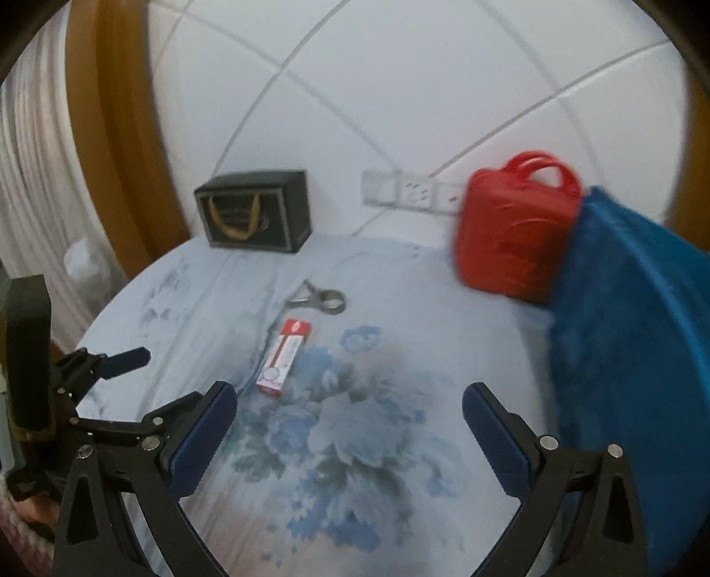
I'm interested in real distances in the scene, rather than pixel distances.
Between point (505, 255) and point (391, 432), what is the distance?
35.2 cm

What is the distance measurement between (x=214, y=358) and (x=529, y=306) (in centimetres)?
62.7

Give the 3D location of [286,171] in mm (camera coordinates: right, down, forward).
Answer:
(-165, -288, 617)

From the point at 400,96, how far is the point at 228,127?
1.429ft

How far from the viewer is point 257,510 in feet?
0.81

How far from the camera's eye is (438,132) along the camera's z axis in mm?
476

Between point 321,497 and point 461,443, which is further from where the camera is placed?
point 461,443

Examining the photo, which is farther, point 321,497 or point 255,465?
point 255,465

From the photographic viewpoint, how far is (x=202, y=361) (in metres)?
0.42

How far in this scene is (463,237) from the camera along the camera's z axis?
495 mm

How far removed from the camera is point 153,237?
730 millimetres

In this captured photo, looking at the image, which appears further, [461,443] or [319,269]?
[319,269]

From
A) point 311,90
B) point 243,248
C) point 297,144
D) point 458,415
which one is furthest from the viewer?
point 243,248

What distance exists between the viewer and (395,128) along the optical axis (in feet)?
1.63

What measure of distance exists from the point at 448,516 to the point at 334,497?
0.479 ft

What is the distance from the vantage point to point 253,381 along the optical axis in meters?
0.40

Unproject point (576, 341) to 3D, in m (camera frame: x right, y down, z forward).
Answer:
(0.265, 0.058, 0.245)

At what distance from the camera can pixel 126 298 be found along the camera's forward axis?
56.9 centimetres

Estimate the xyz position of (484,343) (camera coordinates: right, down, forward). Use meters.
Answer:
(0.228, 0.094, 0.437)

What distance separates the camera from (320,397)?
1.244ft

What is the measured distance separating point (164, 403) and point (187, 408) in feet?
0.98

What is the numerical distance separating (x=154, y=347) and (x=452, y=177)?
28.17 inches

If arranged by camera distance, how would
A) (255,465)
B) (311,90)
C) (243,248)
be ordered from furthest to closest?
(243,248), (311,90), (255,465)
